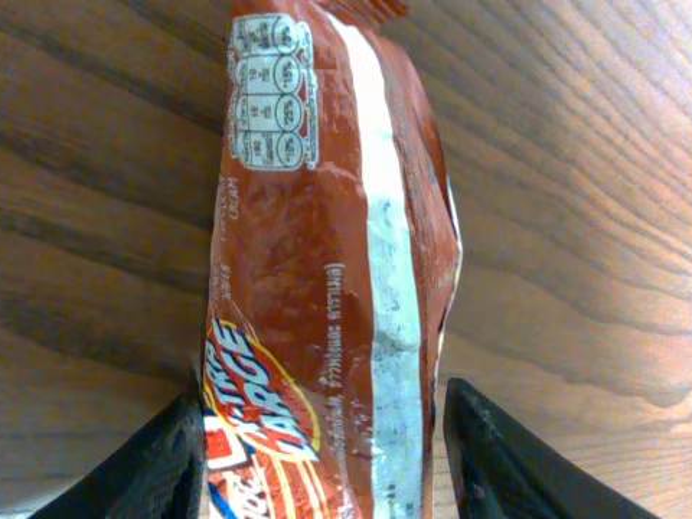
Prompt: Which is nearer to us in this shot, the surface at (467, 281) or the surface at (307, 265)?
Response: The surface at (307, 265).

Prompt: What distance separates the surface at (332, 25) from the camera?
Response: 66 millimetres.

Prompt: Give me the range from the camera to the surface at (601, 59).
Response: 150 millimetres.

